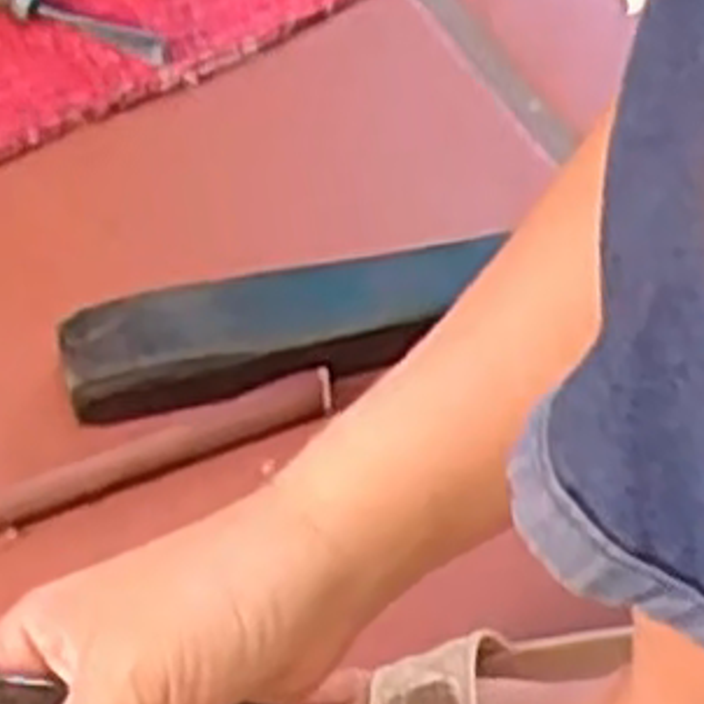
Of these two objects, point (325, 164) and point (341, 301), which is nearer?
point (341, 301)

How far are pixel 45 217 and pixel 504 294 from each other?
0.988 ft

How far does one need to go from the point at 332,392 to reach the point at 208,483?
6.1cm

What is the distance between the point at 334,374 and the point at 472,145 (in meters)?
0.154

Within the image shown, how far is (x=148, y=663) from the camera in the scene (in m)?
0.368

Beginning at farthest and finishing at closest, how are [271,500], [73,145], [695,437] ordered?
[73,145]
[271,500]
[695,437]

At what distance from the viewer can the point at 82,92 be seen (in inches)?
26.52

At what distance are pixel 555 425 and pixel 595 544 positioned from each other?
0.080 feet

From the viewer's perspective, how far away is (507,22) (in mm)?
723

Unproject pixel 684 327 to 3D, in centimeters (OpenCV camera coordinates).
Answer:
(4.9, -0.3, 23.3)

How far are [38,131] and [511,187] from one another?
0.695ft

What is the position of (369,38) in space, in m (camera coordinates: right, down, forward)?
(0.007, -0.142, 0.713)

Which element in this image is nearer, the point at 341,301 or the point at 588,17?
the point at 341,301

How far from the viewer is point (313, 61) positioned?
70.7cm

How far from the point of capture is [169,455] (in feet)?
1.943

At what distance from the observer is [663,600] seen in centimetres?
30.1

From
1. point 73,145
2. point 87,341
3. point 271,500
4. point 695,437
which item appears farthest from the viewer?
point 73,145

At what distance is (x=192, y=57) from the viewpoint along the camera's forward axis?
691 mm

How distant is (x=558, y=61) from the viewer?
721 mm

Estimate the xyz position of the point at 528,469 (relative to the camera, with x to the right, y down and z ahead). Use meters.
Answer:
(0.034, 0.023, 0.307)

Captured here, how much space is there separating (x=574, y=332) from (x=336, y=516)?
7.8cm

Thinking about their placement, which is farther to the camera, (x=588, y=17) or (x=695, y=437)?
(x=588, y=17)

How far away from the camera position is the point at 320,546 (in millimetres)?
388
